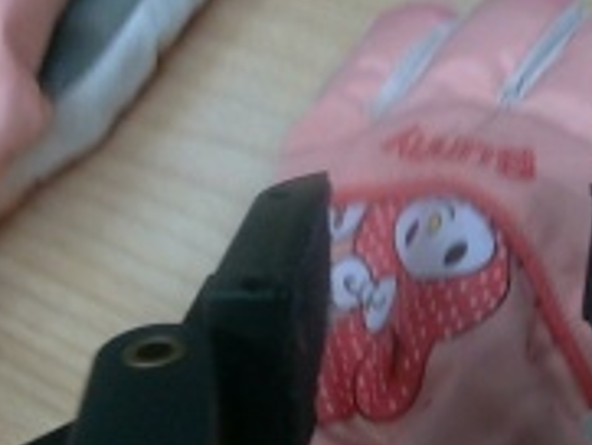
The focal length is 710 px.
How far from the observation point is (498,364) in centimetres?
11.9

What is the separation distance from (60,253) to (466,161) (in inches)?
4.12

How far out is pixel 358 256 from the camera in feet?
0.466

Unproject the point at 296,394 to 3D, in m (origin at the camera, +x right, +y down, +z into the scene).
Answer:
(0.000, 0.018, 0.077)

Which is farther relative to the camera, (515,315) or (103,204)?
(103,204)

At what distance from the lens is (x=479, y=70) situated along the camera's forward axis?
17.2cm

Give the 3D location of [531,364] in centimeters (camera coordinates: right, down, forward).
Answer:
(4.1, 2.5, 11.9)

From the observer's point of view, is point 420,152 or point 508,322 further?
point 420,152

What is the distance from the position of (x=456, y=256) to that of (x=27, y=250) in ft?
0.369

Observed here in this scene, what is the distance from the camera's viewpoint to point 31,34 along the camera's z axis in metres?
0.173

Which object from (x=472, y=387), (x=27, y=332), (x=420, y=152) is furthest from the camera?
(x=27, y=332)

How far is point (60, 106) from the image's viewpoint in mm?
183

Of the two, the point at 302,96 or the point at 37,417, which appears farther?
the point at 302,96

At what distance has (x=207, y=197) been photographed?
0.191 meters

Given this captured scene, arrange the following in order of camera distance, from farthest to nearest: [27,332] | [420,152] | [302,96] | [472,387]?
[302,96], [27,332], [420,152], [472,387]

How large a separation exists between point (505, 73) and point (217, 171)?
7.9cm

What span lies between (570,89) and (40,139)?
4.97 inches

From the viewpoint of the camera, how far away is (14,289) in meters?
0.186

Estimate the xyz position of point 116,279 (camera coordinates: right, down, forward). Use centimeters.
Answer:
(-4.4, 1.4, 18.4)

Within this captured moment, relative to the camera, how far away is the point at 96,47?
188 millimetres

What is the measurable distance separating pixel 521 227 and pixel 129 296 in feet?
0.322

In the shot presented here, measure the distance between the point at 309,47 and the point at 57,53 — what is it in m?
0.068

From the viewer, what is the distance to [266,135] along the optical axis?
197 mm
